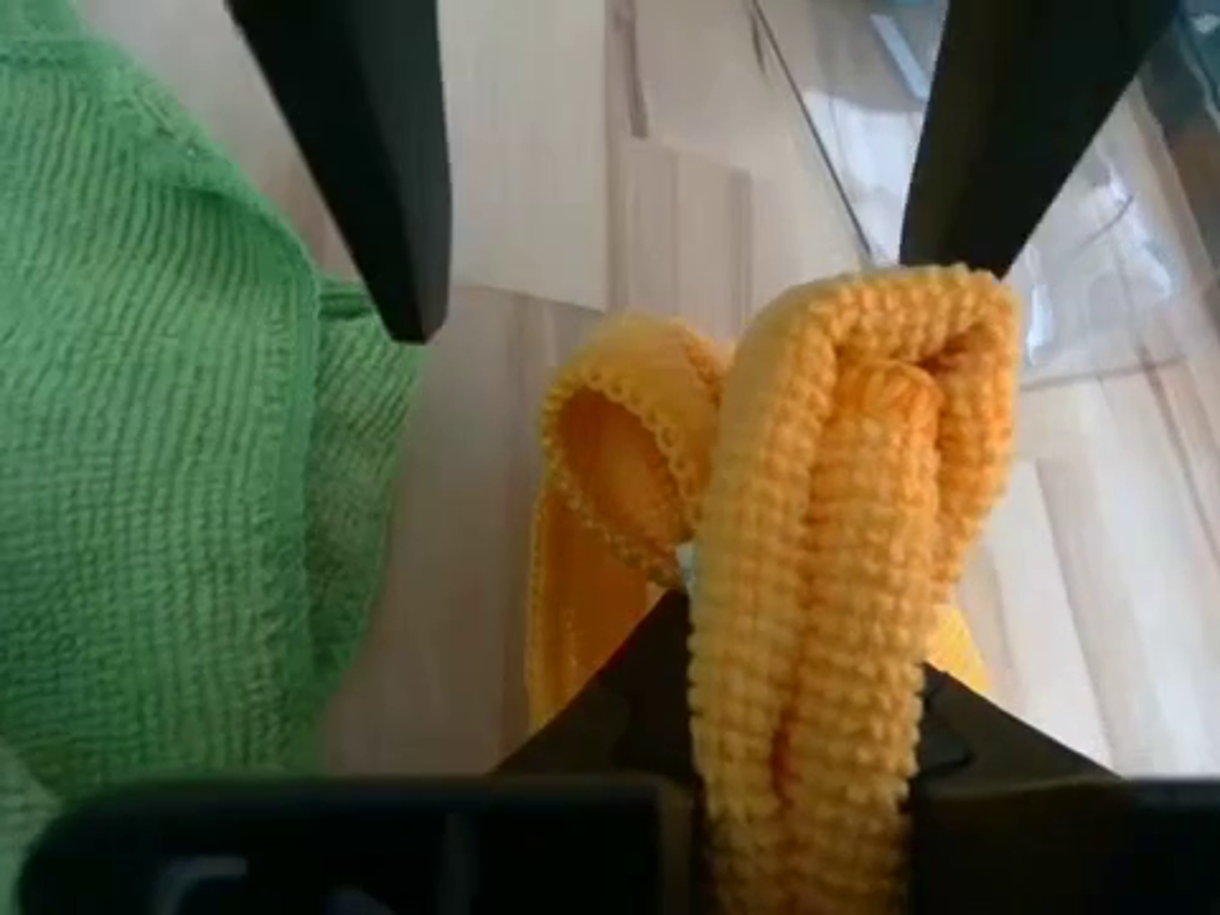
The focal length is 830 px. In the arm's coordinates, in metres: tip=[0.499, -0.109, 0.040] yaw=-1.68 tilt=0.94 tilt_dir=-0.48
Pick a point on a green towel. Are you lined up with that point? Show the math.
Green towel: pixel (141, 390)
Spot straight below the gripper: (759, 601)
Gap right in the image: about -0.079 m
Gap up in the image: about 0.020 m
Image right, in the arm's axes = (cos(yaw), sin(yaw)) = (cos(-1.68), sin(-1.68)) = (-0.109, -0.994)
Image up, in the arm's axes = (-sin(yaw), cos(yaw)) = (0.994, -0.109)
Move = gap right * image right + gap up * image up = -0.079 * (-0.109, -0.994) + 0.020 * (0.994, -0.109) = (0.028, 0.076) m
Target = tip + move = (0.499, -0.109) + (0.028, 0.076) = (0.527, -0.033) m
Length of the move = sqrt(0.028^2 + 0.076^2) = 0.081 m
Lined up (within 0.02 m)? 0.081 >= 0.02, so no
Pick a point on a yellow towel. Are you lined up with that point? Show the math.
Yellow towel: pixel (806, 458)
Spot straight below the gripper: (759, 601)
Gap right in the image: about -0.021 m (measured in the arm's xy plane; from this camera angle, the point appears right of the landing spot)
Gap up in the image: about -0.003 m
Image right, in the arm's axes = (cos(yaw), sin(yaw)) = (cos(-1.68), sin(-1.68)) = (-0.109, -0.994)
Image up, in the arm's axes = (-sin(yaw), cos(yaw)) = (0.994, -0.109)
Move = gap right * image right + gap up * image up = -0.021 * (-0.109, -0.994) + (-0.003) * (0.994, -0.109) = (-0.001, 0.021) m
Target = tip + move = (0.499, -0.109) + (-0.001, 0.021) = (0.498, -0.088) m
Length of the move = sqrt((-0.001)^2 + 0.021^2) = 0.021 m
Lined up (within 0.02 m)? 0.021 >= 0.02, so no
